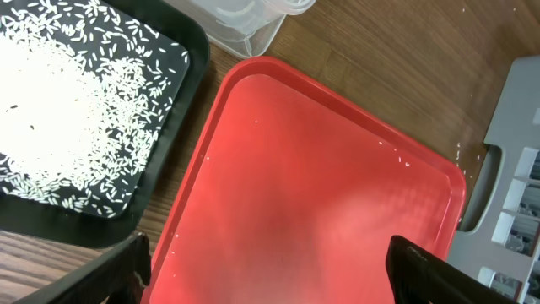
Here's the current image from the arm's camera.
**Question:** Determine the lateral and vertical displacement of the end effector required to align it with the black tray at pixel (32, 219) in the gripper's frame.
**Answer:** left 17.3 cm / down 5.8 cm

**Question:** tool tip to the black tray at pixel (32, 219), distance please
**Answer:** 20.1 cm

